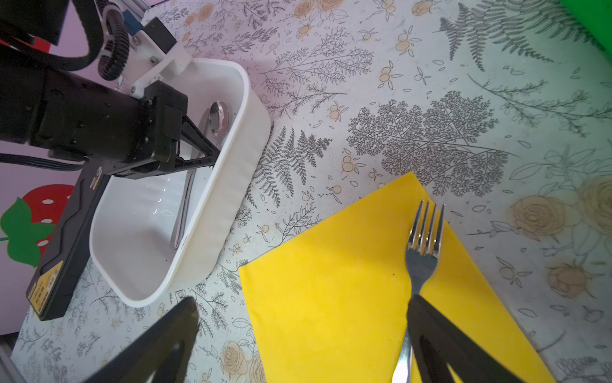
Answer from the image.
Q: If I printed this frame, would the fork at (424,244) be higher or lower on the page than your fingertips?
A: higher
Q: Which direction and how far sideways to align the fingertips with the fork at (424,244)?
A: 3.9 in right
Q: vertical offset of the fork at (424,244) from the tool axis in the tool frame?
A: 1.1 in down
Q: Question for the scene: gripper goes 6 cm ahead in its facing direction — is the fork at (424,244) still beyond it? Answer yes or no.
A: yes
